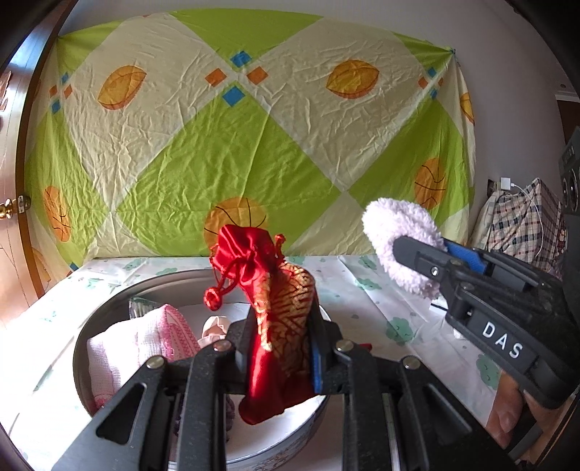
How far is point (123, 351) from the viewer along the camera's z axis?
0.14 metres

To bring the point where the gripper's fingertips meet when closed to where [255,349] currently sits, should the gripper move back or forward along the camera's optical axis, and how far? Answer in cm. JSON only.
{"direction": "back", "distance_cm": 5.5}

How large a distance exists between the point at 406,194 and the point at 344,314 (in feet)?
1.33

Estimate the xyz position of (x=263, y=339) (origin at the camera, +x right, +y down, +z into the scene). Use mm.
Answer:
(-7, 33, 76)

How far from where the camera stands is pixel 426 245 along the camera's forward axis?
0.12 meters

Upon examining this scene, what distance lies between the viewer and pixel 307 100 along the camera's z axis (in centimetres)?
40.5

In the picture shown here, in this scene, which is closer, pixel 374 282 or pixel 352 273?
pixel 374 282

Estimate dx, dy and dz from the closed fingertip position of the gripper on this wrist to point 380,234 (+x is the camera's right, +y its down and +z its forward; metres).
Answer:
(0.065, -0.043, 0.008)

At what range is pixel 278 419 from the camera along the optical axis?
5.80 inches

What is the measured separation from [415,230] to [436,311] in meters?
0.28

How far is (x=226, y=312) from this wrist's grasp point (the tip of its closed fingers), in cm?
20.7

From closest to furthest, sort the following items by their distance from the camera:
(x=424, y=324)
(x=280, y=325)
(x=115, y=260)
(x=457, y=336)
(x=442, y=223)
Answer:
(x=280, y=325), (x=457, y=336), (x=424, y=324), (x=115, y=260), (x=442, y=223)

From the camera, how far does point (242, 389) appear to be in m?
0.07

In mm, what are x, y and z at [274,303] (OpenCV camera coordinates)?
(-4, 24, 93)

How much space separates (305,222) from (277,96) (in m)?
0.30

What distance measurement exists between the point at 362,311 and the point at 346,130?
0.39 m

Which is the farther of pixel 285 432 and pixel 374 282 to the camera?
pixel 374 282

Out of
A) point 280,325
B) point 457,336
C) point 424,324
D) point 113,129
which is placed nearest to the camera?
point 280,325

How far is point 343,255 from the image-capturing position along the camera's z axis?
1.816 ft

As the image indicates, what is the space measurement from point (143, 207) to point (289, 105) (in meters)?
0.40

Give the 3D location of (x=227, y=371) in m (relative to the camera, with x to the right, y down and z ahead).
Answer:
(-0.020, 0.045, 0.069)

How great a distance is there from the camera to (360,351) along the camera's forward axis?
7.3cm

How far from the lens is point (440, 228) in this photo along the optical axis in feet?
1.90

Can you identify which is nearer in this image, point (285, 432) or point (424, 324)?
point (285, 432)

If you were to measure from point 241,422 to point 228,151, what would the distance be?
0.45 m

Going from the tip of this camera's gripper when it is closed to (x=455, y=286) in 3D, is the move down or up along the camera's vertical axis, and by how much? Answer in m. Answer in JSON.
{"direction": "up", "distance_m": 0.017}

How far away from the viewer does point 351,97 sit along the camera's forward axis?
412mm
